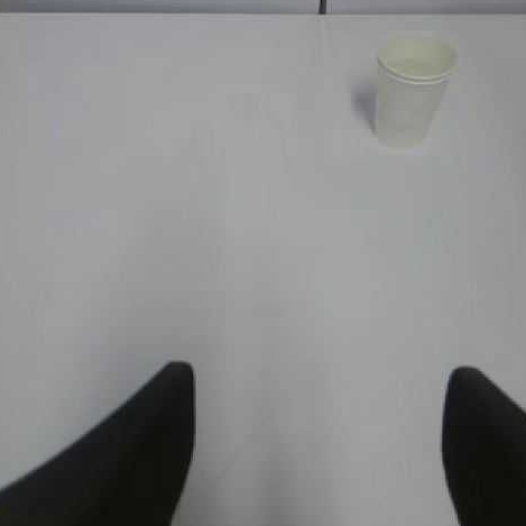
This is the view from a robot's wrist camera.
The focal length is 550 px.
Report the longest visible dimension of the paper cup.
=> 10.2 cm.
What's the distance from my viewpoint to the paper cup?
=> 51.4 cm.
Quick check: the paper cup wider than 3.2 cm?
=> Yes.
